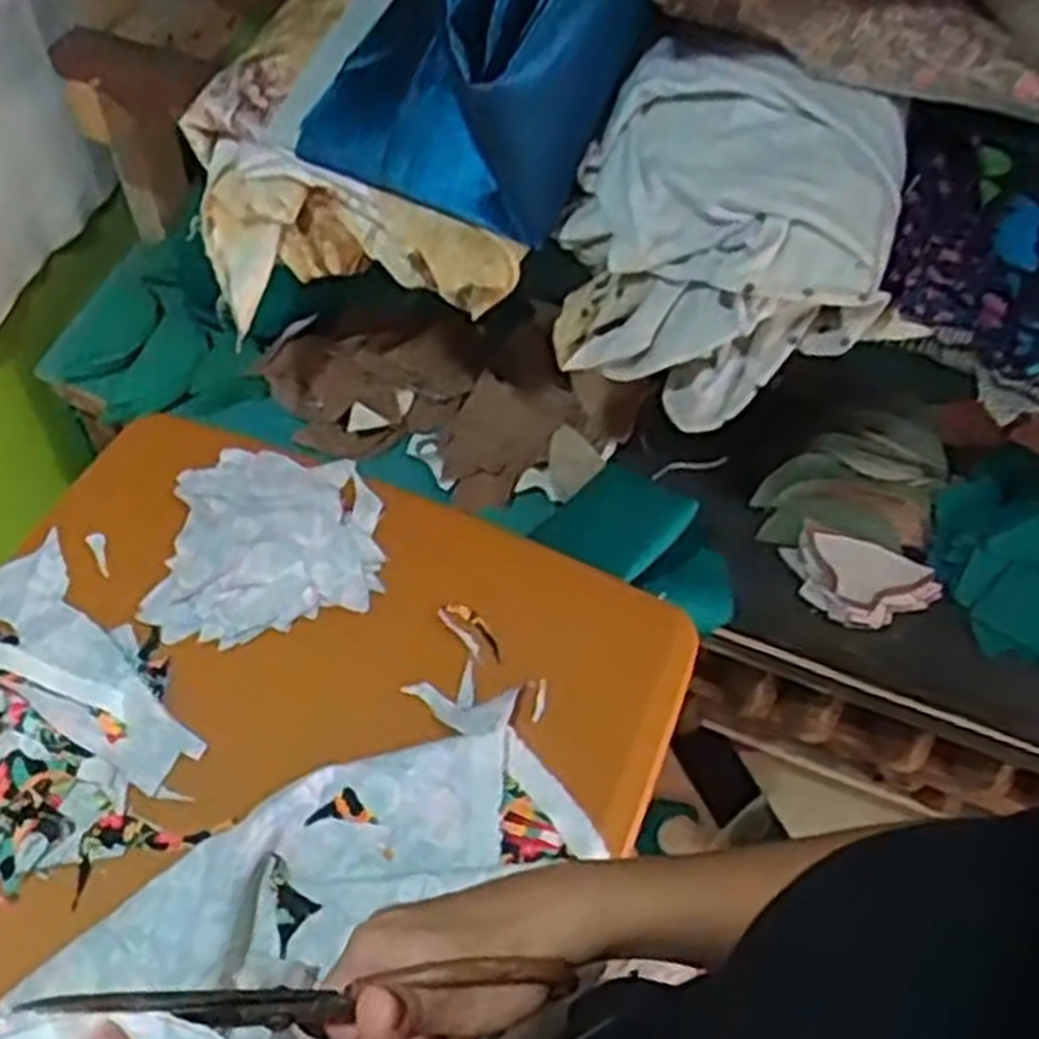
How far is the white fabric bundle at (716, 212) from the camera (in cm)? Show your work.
Endpoints: (713, 42), (713, 431)
Real size ≈ 24.0 cm
Size in the image = 431 - 42 = 389 px
Focal length ≈ 1070 px
Depth = focal length × real size / size in the image = 1070 × 24.0 / 389 = 66.0 cm
